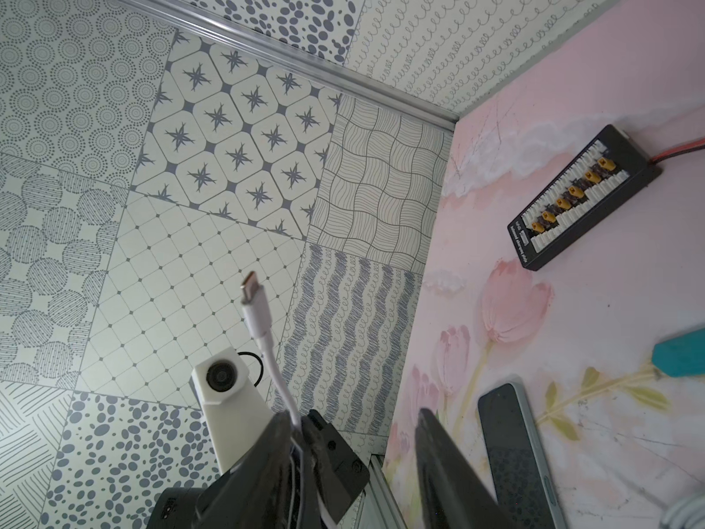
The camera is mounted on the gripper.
Q: How far above or below the gripper's pointing line is the phone at (525,491) in the wrist camera image? I need it in inches. Answer in JSON. Positive means up.
A: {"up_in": -9.3}
Q: Can you tell how far the phone at (525,491) is from the camera? I need it in inches. Answer in JSON.
A: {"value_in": 11.5}
Q: how much do we shift the wrist sideways to center the fingers on the phone at (525,491)
I need it in inches. Answer in JSON. Positive means right.
A: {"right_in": 6.8}
